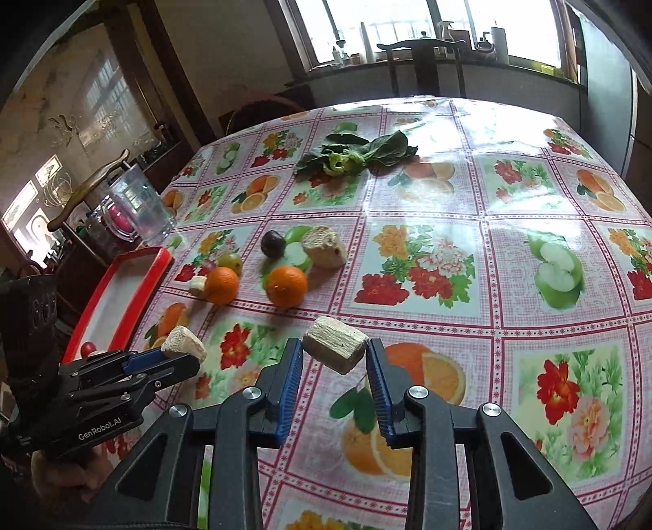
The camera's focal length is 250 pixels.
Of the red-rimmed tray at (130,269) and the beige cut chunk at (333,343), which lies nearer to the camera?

the beige cut chunk

